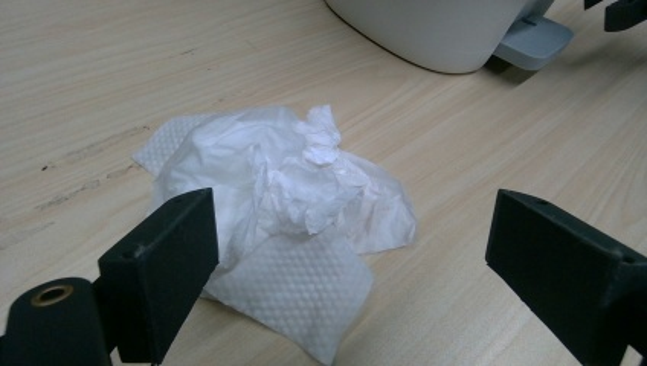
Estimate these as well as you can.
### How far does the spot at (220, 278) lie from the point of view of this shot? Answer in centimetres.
13.7 centimetres

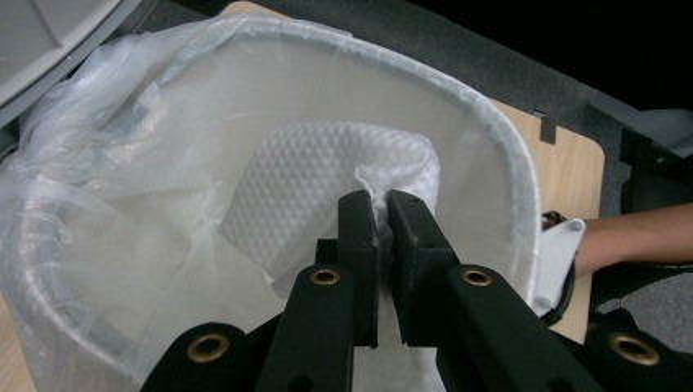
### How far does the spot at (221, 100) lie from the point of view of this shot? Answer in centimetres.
21.7 centimetres

